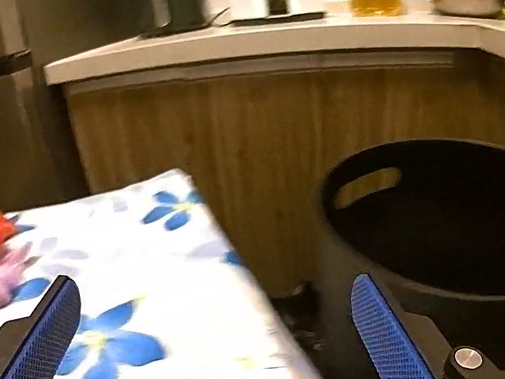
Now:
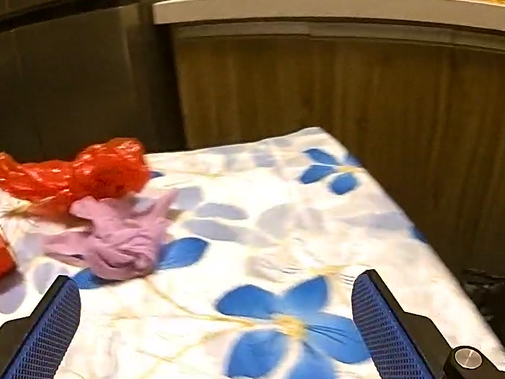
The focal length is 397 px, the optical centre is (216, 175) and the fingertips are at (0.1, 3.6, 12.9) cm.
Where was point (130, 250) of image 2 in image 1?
out of view
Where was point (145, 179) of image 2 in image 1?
[7, 234]
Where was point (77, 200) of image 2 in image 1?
out of view
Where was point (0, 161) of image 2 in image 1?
out of view
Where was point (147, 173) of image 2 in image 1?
[9, 229]
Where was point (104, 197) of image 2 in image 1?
out of view
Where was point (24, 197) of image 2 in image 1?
out of view
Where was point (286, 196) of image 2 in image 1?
[127, 236]
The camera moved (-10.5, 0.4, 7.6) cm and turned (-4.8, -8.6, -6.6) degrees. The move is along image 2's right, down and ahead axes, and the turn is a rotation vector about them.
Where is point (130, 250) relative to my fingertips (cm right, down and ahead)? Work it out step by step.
Match in image 1: out of view, so can't triangulate
Depth by eye ≈ 24.6 cm
Right of the camera ≈ -5.5 cm
Down from the camera ≈ 4.8 cm
Offset = (right, down, depth) - fingertips = (-5.5, 4.8, 24.6) - (0.1, 3.6, 12.9) = (-5.6, 1.2, 11.7) cm
Is that point where the fingertips would close? no
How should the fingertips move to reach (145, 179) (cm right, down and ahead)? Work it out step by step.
Match in image 1: (7, 234)
Lens distortion: too large to triangulate
Depth by eye ≈ 29.1 cm
Right of the camera = (x - centre x) · depth / focal length = (145 - 216) · 29.1 / 397 = -5.2 cm
Down from the camera = (y - centre y) · depth / focal length = (179 - 175) · 29.1 / 397 = 0.3 cm
Offset = (right, down, depth) - fingertips = (-5.2, 0.3, 29.1) - (0.1, 3.6, 12.9) = (-5.3, -3.3, 16.2) cm
Is that point where the fingertips would close? no
